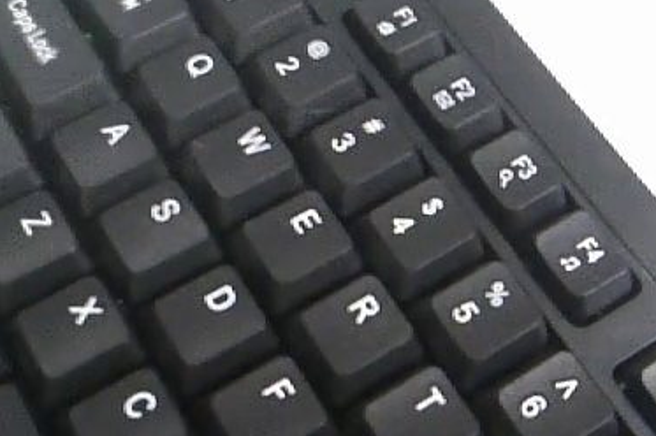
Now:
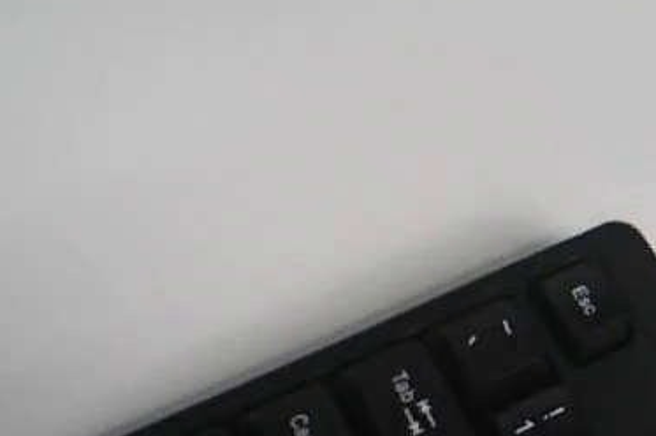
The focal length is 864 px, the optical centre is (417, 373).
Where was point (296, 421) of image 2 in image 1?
[14, 4]
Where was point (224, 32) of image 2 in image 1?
out of view
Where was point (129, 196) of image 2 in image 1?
out of view
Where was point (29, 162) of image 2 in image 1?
out of view
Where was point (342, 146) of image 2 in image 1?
out of view
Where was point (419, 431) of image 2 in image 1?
[135, 3]
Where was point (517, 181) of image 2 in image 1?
out of view
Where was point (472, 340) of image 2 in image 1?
out of view
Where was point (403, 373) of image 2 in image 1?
out of view
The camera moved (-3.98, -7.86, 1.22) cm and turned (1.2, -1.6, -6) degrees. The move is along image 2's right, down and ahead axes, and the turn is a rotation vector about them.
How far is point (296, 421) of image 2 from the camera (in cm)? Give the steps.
Match in image 1: (14, 4)
Lens distortion: small
With the camera's turn undone = (14, 4) rotated by (-1.2, 1.6, 6) degrees = (85, -8)
Disparity in y = -8 - 421 = -429 px
Pixels from centre = -8 - 373 = -381 px
Depth = (focal length · move down - pixels from centre · move ahead) / disparity = (864 · (-7.86) - (-381) · 1.22) / (-429) = (-6791.04 - (-464.82)) / (-429) = -6326.22 / (-429) = 14.7 cm
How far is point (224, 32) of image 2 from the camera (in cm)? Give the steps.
Match in image 1: out of view, so can't triangulate
Depth by eye ≈ 20.3 cm
